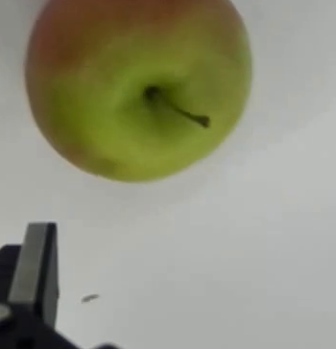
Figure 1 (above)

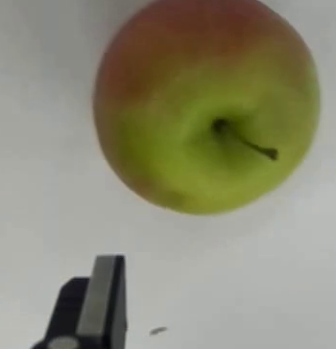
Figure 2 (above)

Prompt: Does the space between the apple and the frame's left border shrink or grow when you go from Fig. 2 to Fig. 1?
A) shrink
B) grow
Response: A

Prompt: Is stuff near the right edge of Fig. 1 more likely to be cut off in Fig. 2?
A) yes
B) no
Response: A

